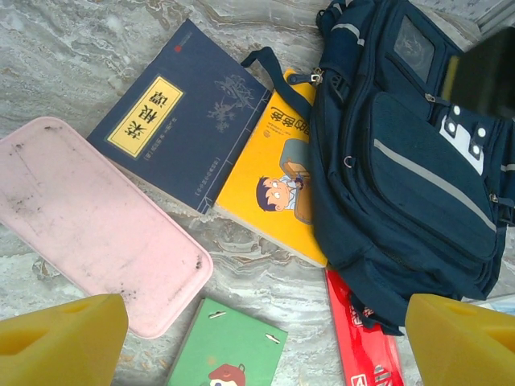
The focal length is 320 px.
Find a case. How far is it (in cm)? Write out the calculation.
Position in the image: (96, 217)
Edge pixels: (55, 268), (130, 180)
Size in pixels = sqrt((130 - 55)^2 + (268 - 180)^2) = 116 px
True size: about 9.0 cm
Depth = focal length * true size / size in pixels = 320 * 9.0 / 116 = 24.8 cm
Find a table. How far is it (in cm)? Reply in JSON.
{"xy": [80, 47], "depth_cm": 32.8}
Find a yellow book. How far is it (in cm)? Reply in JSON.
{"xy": [265, 193], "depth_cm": 34.6}
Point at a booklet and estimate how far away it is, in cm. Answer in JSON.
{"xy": [228, 350], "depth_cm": 28.4}
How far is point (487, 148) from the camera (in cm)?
50.1
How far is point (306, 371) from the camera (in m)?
0.323
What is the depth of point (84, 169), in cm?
26.7
